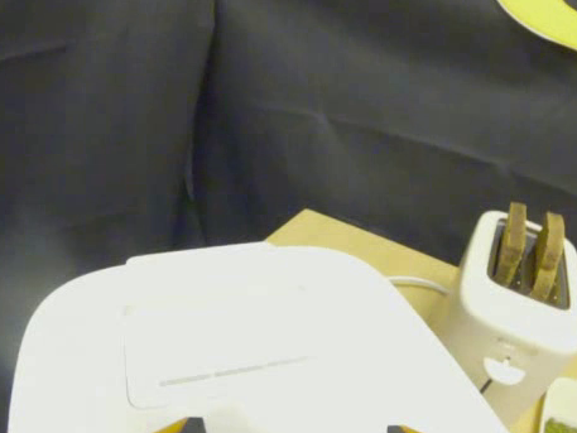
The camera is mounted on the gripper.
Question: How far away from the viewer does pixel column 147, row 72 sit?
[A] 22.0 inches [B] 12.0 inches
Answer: A

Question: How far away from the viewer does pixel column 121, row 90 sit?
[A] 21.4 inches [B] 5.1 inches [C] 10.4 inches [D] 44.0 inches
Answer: A

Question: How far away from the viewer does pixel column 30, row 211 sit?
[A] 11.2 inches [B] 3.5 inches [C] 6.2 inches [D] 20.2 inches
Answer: D

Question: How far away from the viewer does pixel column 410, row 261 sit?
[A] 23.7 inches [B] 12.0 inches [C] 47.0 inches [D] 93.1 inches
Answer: A

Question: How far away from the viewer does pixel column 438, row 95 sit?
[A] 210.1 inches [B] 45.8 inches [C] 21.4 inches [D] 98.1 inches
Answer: C

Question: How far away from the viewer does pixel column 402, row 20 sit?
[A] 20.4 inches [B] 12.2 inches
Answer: A

